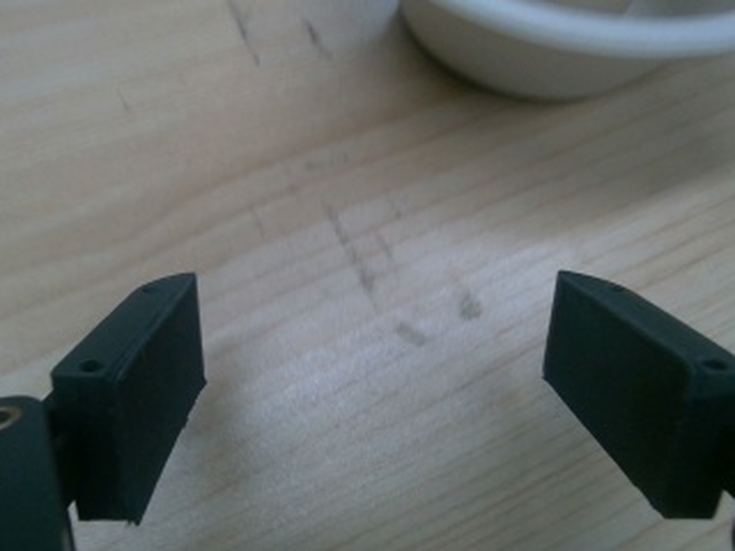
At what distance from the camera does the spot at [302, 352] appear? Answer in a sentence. I'd estimate 125mm.
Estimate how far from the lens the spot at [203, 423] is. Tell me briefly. 116mm.
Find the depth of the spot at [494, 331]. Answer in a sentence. That's 132mm.
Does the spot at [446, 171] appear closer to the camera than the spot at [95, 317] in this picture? no
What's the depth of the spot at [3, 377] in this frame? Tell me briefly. Roughly 115mm from the viewpoint.
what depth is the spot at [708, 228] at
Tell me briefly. 150mm or so.
